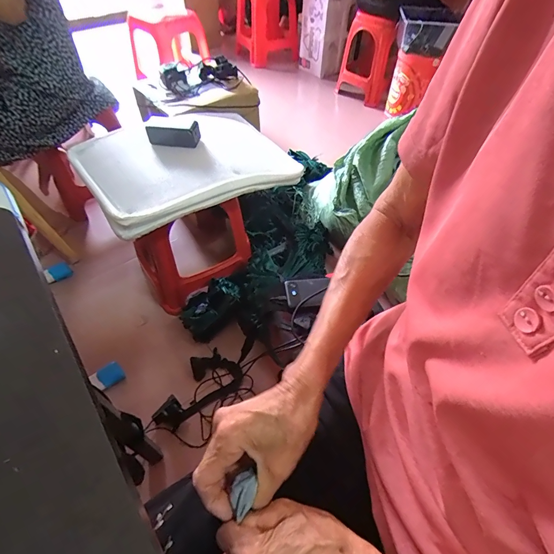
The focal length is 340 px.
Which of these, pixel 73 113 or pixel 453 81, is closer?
pixel 453 81

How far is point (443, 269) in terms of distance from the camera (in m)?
0.232

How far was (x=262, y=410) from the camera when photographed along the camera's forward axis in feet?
0.952

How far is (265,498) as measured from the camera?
0.909 ft

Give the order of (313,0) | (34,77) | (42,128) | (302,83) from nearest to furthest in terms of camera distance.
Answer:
1. (34,77)
2. (42,128)
3. (313,0)
4. (302,83)

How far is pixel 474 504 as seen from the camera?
21.8 cm

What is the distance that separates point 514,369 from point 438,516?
0.464ft

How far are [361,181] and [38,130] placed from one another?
3.701ft

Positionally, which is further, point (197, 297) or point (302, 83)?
point (302, 83)

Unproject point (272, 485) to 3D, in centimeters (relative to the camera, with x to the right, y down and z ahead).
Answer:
(-0.4, 16.9, 27.7)

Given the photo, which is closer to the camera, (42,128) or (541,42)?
(541,42)

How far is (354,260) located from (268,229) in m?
0.928

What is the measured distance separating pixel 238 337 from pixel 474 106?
986 mm

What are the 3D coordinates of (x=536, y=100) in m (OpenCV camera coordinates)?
(0.123, -0.083, 0.161)

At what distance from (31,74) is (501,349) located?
4.432 ft

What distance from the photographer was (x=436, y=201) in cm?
26.9

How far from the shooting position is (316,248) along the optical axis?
1.163 meters

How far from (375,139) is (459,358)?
3.405ft

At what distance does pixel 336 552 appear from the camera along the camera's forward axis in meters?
0.236

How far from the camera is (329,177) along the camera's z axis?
4.794 ft

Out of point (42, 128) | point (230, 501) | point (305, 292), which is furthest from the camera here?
point (42, 128)

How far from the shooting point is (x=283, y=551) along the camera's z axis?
9.42 inches

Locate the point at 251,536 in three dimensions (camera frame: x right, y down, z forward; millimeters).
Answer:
(-19, 192, 252)
